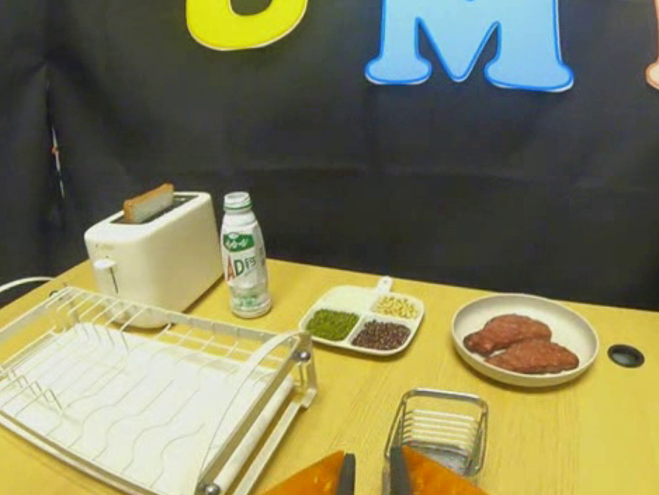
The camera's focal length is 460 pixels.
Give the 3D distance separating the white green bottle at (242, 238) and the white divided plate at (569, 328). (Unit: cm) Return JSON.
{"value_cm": 46.1}
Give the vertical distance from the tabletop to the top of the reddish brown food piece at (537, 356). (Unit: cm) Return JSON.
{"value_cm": 1.9}
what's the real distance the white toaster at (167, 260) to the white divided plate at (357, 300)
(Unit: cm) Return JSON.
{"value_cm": 27.9}
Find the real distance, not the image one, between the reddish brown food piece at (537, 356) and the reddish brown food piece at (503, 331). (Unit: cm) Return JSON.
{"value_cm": 6.7}
